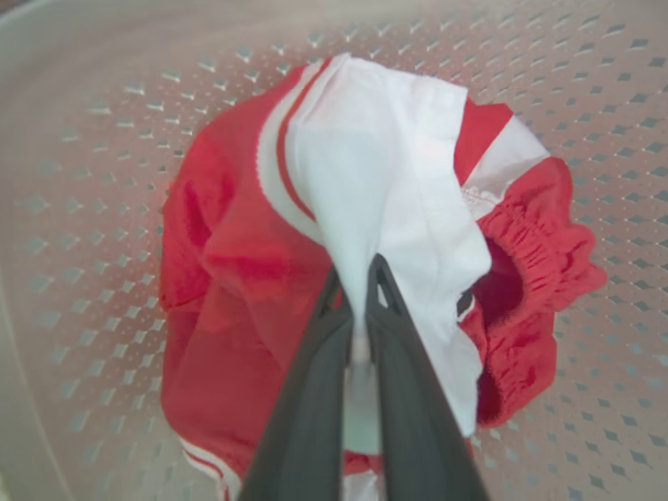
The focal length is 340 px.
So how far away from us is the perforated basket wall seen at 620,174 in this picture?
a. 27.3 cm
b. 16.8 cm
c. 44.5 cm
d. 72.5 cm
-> b
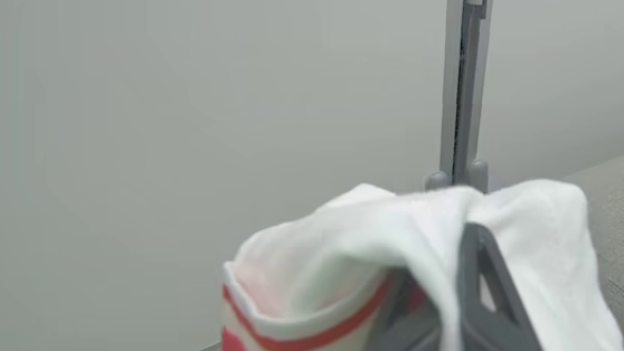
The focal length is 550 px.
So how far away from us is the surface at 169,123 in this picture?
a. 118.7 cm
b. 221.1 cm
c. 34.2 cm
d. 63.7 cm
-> d
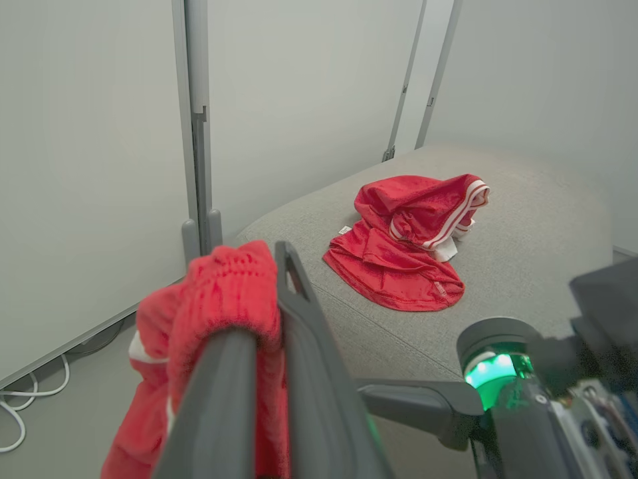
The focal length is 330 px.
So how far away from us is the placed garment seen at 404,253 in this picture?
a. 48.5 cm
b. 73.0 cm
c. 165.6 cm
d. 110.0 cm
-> a
